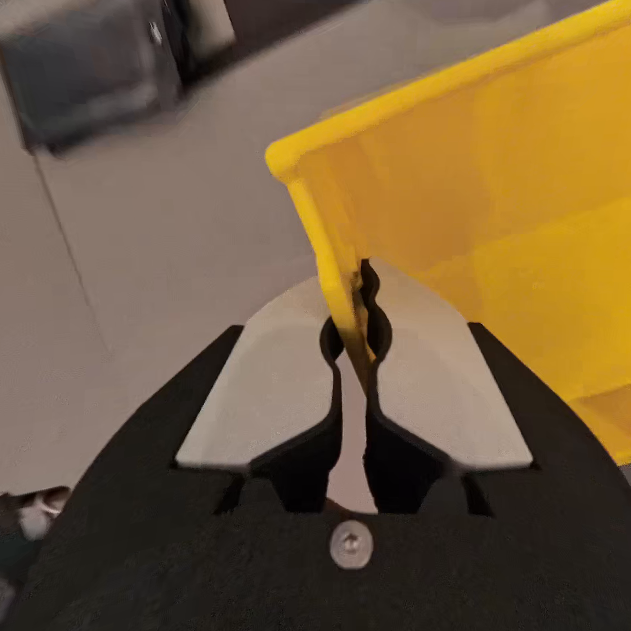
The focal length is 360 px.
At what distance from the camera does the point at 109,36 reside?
0.340 m

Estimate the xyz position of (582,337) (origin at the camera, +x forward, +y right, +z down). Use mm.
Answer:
(212, 170, 13)

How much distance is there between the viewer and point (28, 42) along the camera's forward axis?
14.74 inches

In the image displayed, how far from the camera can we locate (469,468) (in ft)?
0.201

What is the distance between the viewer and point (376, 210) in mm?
176

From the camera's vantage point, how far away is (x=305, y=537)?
0.052 meters

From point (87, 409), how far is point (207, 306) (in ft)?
0.783

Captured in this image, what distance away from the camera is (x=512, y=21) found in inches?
10.07

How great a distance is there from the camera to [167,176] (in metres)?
0.385

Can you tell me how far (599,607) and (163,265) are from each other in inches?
16.64

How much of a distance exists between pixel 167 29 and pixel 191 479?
386 millimetres

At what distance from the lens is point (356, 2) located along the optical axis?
0.292 m

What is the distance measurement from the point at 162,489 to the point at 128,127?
0.428m

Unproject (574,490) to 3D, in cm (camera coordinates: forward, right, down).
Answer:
(5.6, 4.3, 2.8)

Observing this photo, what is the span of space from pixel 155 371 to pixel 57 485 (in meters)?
0.271

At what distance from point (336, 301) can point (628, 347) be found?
232mm

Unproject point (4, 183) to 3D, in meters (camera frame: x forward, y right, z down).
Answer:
(0.465, -0.360, -0.159)

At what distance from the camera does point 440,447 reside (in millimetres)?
65
